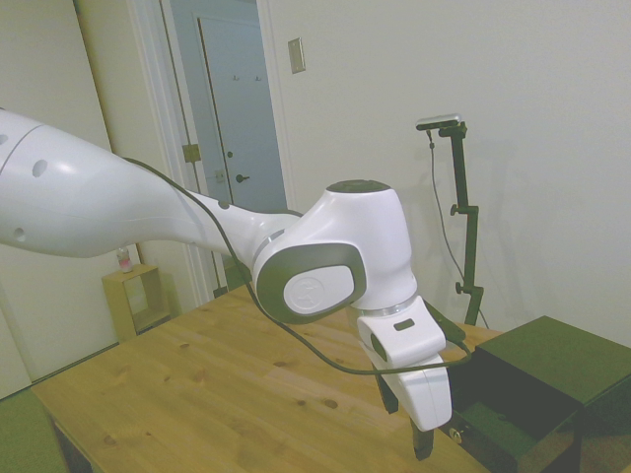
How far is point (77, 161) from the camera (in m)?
0.313
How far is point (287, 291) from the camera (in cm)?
36.9
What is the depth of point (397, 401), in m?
0.555
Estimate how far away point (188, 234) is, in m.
0.448
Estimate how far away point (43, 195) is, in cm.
29.7
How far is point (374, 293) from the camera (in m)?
0.408
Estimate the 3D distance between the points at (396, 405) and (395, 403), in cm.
0.4
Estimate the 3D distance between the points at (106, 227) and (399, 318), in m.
0.296
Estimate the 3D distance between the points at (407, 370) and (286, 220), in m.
0.210
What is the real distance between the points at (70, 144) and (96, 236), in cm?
7.9
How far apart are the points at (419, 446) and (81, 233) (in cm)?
43.0
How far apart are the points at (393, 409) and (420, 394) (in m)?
0.197
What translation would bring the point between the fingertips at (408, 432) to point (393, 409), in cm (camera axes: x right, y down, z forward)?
-1.3, -1.5, 3.6
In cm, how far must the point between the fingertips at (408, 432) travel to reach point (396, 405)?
4.2
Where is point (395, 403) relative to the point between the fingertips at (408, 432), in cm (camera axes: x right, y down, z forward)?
-1.0, -2.4, 3.4
